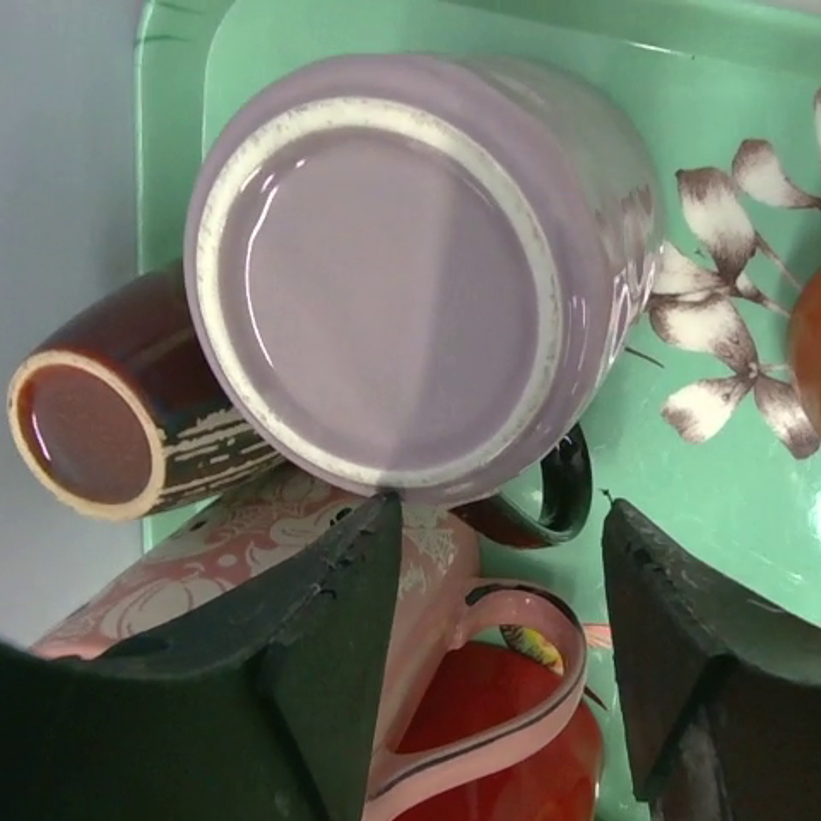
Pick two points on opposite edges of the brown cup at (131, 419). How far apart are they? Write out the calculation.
True span ≈ 4.7 cm
Edge pixels: (77, 315), (176, 505)
Span in the image = √((176 - 77)² + (505 - 315)²) = 214 px
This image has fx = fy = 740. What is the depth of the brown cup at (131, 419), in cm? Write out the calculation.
Depth = focal length × true span / span in the image = 740 × 4.7 / 214 = 16.3 cm
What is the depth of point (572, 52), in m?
0.184
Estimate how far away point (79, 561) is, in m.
0.247
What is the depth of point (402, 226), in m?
0.122
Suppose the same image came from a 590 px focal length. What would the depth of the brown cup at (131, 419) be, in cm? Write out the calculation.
Depth = focal length × true span / span in the image = 590 × 4.7 / 214 = 13.0 cm
